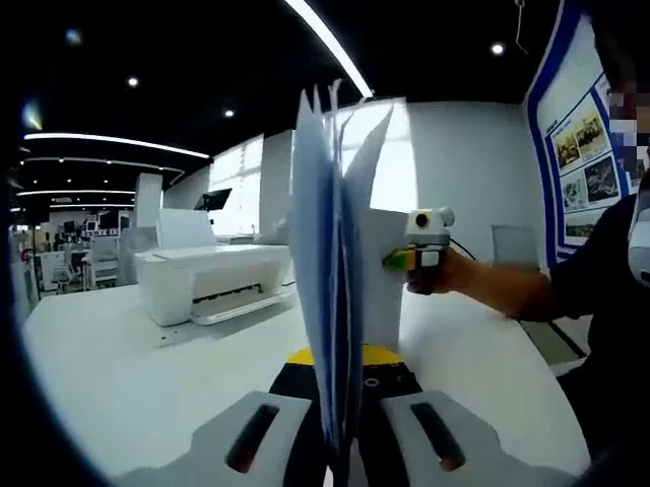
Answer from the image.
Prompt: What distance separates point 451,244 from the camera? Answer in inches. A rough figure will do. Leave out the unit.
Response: 85

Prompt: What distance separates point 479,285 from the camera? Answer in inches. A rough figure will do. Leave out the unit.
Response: 14

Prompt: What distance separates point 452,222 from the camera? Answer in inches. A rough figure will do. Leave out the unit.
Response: 14

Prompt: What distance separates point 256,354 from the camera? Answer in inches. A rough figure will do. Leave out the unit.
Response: 11

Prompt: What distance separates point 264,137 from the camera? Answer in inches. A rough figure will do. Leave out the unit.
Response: 129

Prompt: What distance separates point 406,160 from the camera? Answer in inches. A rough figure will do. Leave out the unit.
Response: 92

